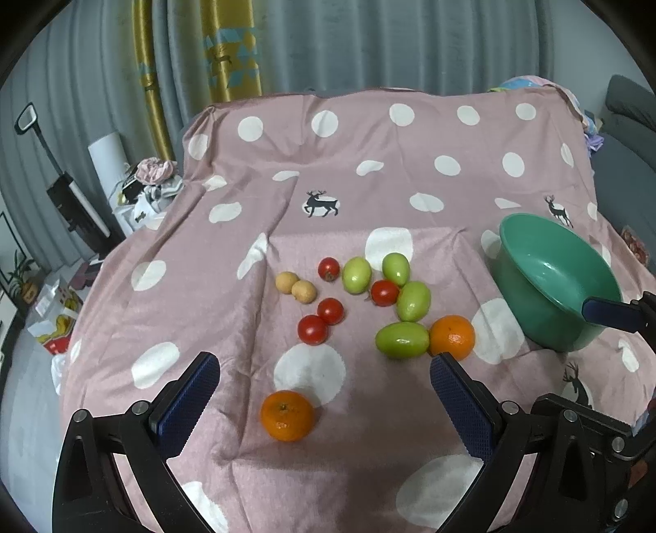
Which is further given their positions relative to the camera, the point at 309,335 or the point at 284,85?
the point at 284,85

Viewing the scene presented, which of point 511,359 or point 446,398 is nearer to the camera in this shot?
point 446,398

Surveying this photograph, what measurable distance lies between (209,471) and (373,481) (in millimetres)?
123

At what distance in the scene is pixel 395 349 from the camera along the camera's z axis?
0.21 m

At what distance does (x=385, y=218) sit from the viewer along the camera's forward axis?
403mm

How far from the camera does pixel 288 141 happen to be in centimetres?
55.7

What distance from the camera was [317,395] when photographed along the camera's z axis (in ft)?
0.69

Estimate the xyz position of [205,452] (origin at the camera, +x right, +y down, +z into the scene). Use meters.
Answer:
(-0.095, 0.136, 0.148)

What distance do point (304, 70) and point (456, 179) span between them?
744 millimetres

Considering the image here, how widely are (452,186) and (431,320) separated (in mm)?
370

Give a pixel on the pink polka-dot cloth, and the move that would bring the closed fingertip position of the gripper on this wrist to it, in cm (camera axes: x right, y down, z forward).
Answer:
[369,135], offset (10.8, -39.4, 42.0)

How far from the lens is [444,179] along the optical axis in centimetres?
49.9

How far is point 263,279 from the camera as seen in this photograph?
0.29 metres

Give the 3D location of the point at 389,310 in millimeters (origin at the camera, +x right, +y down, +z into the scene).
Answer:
(71, 34, 275)

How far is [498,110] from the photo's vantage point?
0.47 meters

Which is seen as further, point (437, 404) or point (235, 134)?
point (235, 134)

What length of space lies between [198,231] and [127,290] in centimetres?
17.1

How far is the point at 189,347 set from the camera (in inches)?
9.71
